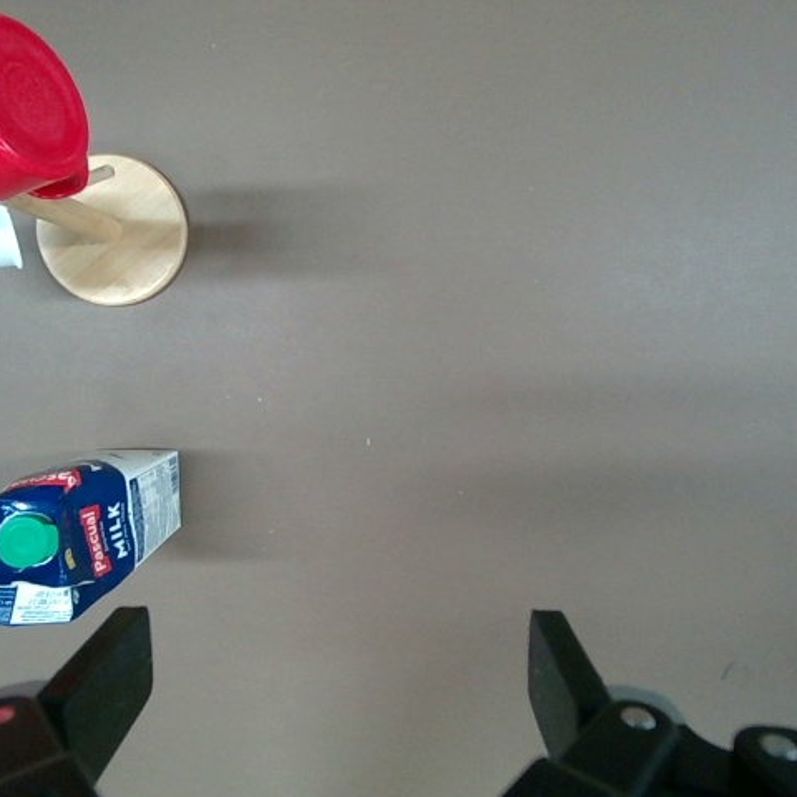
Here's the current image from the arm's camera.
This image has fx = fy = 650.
Trimming one side off the image so that the green cap at (27, 538) is cut out, which side goes, the right or left? left
Suppose the green cap at (27, 538) gets bumped leftward in the photo. Does that move it toward the centre? no
